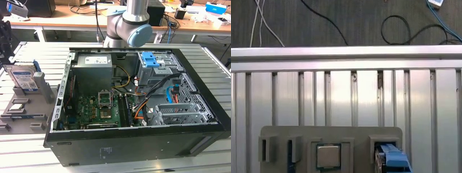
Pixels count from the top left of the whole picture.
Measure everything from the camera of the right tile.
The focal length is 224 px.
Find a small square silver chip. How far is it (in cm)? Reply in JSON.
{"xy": [329, 157], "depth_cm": 31.6}
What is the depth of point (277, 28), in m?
1.185
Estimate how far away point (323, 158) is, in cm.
31.5
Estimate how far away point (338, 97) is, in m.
0.337
